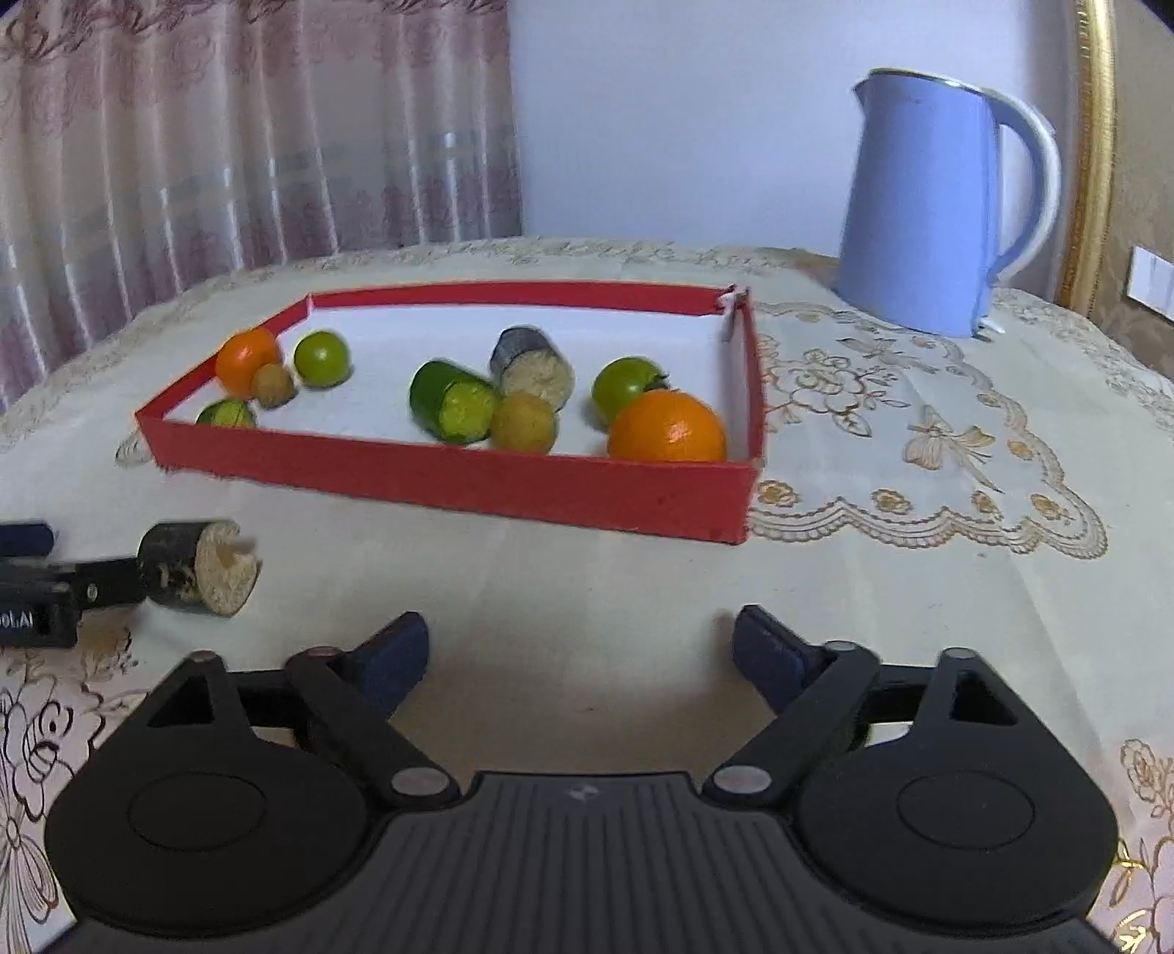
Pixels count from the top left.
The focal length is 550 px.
Putting the blue kettle into the spot the small orange at (662,425) currently occupies means moving it which way in the image, right or left? Answer: left
Starting a slow upward pan at the bottom of the picture, which would a viewer see before the other: the small orange at (662,425) or the blue kettle? Answer: the small orange
If you were aiming the camera, would you swing it left or right to put the blue kettle dead centre? Answer: right
If the photo is rotated 90 degrees clockwise, which ends up farther left: the small orange at (662,425) or the blue kettle? Answer: the small orange
